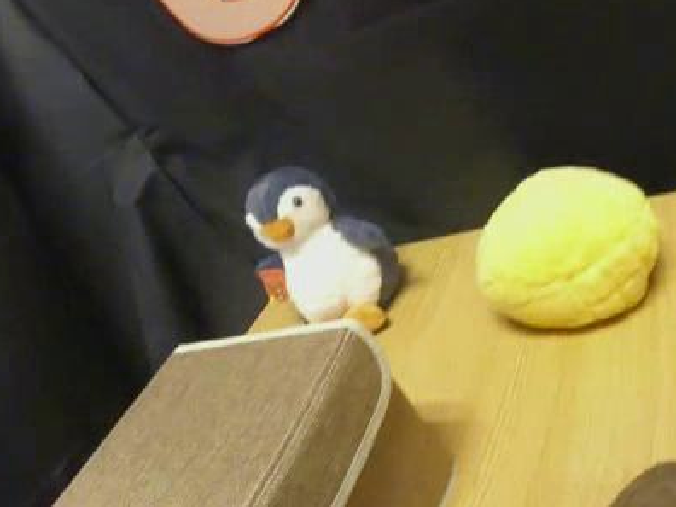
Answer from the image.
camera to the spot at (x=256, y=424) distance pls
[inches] Estimated at 11.5in.
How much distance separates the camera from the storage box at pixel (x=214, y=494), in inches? I'd say 10.0in.
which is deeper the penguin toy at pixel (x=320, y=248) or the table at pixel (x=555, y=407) It's the penguin toy.
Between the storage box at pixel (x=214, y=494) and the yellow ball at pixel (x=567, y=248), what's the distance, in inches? ~13.0in
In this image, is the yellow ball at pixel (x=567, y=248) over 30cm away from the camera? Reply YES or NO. YES
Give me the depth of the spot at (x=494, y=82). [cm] 64.6cm from the camera.
